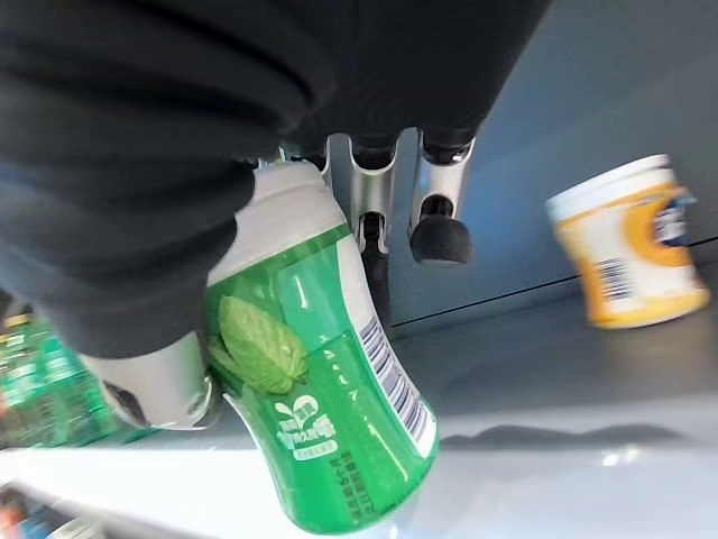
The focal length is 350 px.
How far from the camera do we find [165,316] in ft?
0.227

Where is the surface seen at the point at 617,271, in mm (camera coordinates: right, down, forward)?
(167, -11, 211)

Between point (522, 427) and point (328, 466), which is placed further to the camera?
point (522, 427)

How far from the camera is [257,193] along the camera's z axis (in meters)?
0.079

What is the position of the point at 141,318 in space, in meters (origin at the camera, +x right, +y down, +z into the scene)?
(-0.037, 0.005, 0.066)

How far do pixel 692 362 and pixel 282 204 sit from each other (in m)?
0.172

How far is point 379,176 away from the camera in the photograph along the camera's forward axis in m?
0.132

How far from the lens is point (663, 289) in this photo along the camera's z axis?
20.1 cm

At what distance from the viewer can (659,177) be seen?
0.201 metres

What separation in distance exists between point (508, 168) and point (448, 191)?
0.262m

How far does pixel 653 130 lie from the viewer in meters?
0.286

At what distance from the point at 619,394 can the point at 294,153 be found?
148mm

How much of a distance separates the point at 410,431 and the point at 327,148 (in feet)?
0.292

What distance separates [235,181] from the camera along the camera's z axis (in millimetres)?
64

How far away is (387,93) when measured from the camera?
2.79 inches

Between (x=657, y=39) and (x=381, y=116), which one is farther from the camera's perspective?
(x=657, y=39)
